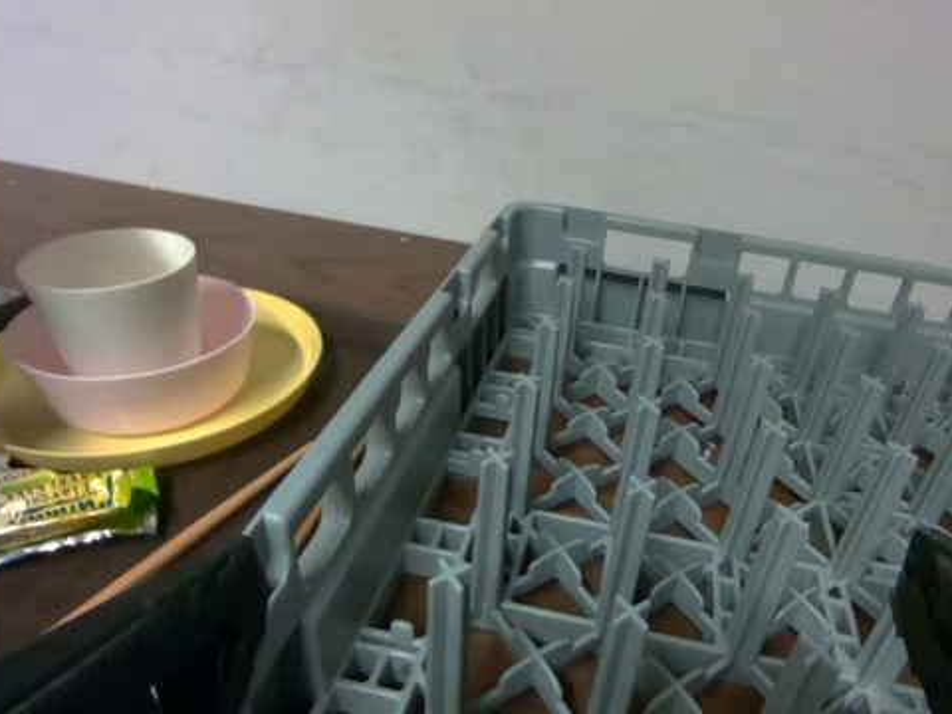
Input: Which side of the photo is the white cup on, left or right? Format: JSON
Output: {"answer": "left"}
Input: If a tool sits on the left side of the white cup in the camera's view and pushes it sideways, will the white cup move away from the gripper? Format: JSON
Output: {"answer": "no"}
